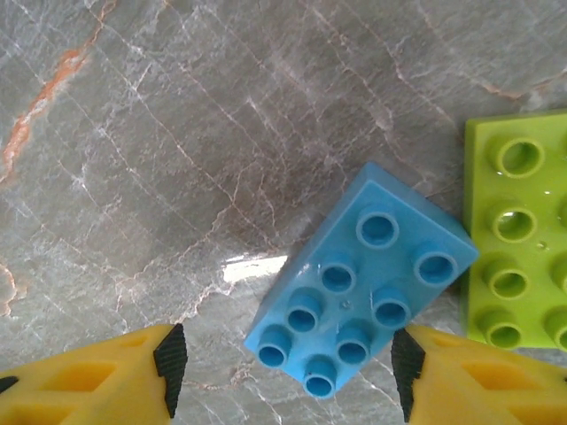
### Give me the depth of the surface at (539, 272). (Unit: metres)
Roughly 0.086 metres.

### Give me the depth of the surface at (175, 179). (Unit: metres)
Roughly 0.110 metres.

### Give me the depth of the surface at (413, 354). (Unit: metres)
Roughly 0.080 metres.

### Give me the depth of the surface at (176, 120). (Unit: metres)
Roughly 0.103 metres.

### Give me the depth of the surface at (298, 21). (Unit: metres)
Roughly 0.087 metres.

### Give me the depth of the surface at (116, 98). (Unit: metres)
Roughly 0.104 metres.

